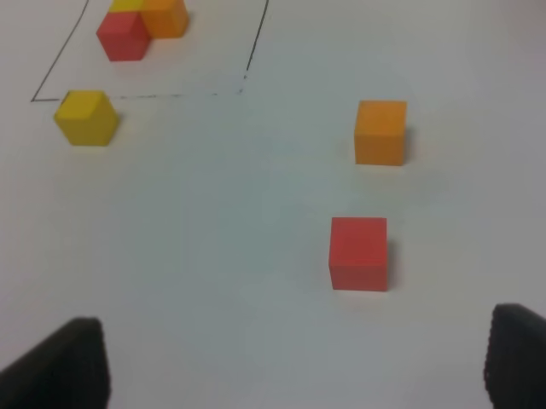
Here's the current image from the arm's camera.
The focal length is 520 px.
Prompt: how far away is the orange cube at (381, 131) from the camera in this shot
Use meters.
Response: 0.429 meters.

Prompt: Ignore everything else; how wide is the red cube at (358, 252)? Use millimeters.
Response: My estimate is 40 millimeters.

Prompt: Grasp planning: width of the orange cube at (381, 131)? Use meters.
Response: Somewhere near 0.041 meters.

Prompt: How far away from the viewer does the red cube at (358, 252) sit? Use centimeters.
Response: About 36.6 centimeters.

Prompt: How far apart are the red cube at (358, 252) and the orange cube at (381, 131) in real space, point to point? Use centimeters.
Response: Around 11.7 centimeters, point to point.

